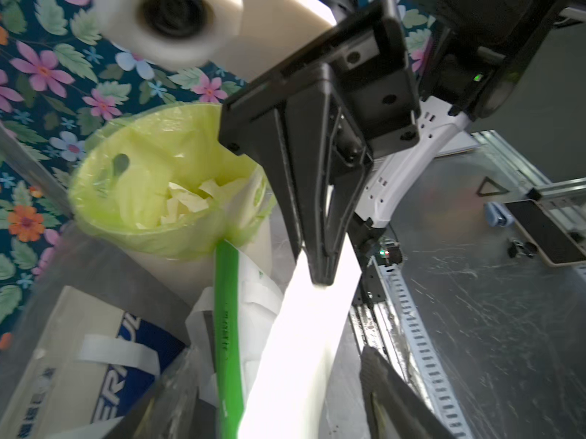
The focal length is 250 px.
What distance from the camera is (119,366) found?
0.996 feet

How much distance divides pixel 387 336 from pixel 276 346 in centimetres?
44.2

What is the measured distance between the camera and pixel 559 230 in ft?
1.87

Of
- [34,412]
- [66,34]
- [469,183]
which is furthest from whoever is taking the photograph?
[469,183]

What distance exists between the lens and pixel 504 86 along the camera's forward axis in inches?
11.93

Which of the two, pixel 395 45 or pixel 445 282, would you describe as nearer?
pixel 395 45

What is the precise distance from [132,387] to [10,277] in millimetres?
496

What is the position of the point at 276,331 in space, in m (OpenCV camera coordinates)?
(-0.007, 0.042, 0.096)

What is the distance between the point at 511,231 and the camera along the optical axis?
58.8 centimetres

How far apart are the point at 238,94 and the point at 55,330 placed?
0.30 meters

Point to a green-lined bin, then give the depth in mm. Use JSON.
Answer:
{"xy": [149, 171], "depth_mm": 441}

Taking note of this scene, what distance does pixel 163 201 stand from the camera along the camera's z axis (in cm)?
47.4

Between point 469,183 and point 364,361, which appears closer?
point 364,361

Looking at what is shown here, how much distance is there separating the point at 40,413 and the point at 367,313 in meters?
0.47

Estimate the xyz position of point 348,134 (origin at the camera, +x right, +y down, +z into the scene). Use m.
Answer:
(0.029, -0.042, 0.131)

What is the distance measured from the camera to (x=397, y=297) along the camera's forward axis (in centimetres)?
50.8

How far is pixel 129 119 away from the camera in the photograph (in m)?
0.39

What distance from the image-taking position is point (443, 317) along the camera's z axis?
0.48 meters
